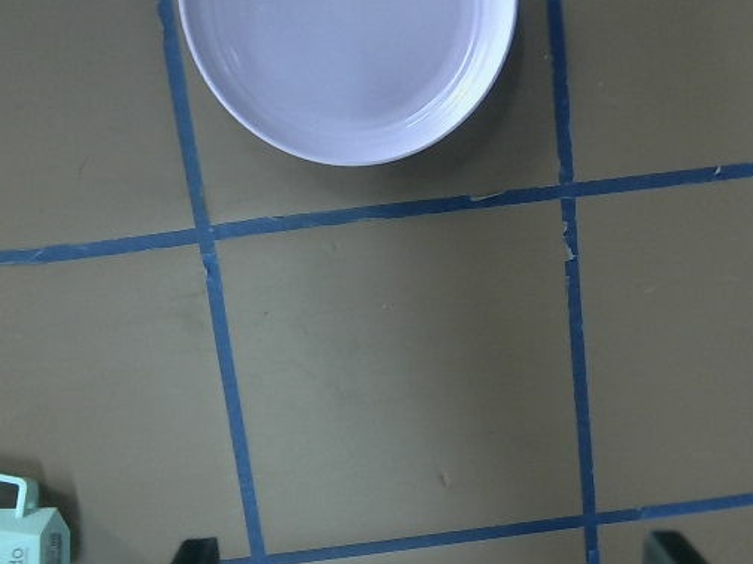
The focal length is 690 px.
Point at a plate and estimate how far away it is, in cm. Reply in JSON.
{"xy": [351, 52], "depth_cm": 43.6}
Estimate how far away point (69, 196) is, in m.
0.450
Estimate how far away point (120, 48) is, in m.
0.434
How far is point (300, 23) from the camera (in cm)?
43.1
